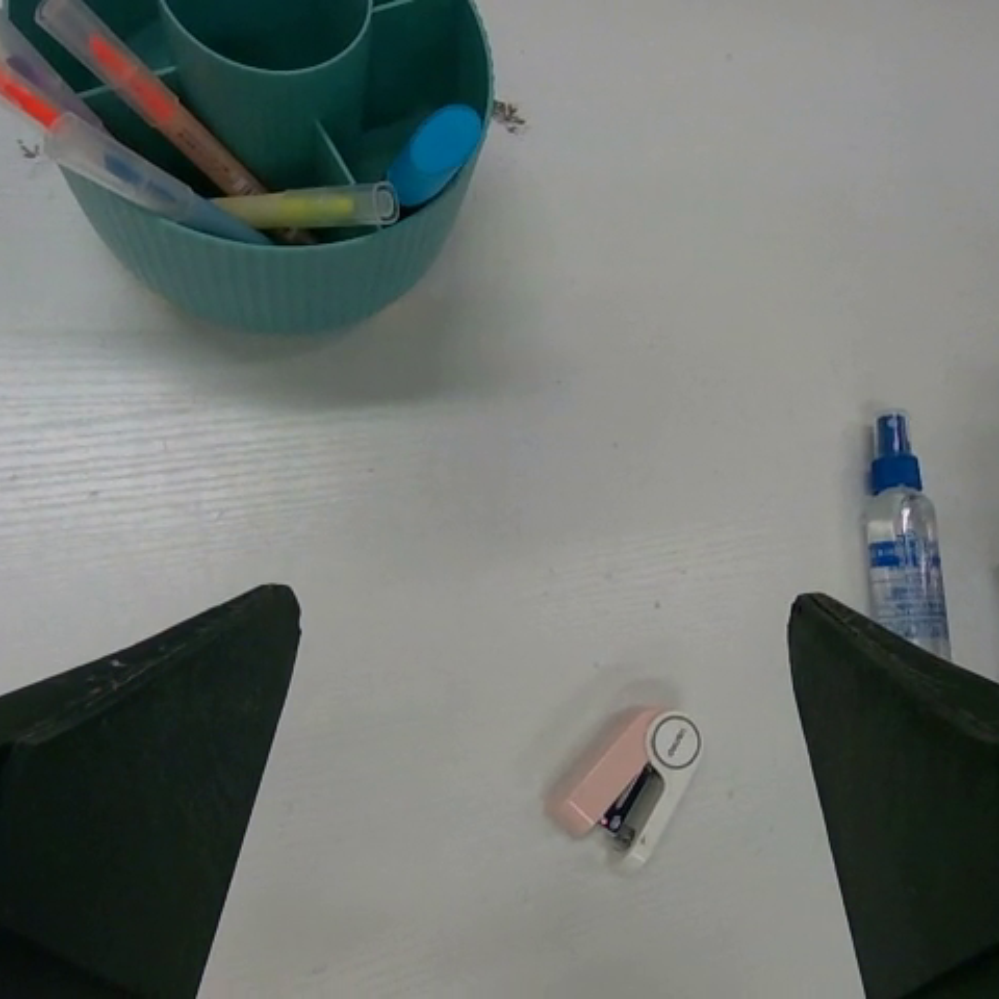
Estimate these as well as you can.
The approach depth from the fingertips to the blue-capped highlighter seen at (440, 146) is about 14.6 cm.
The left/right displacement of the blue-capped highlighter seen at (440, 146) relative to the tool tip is 3.2 cm to the left.
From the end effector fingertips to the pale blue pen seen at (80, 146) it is 18.7 cm.
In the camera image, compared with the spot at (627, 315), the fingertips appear lower.
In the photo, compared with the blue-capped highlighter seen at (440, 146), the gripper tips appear lower.
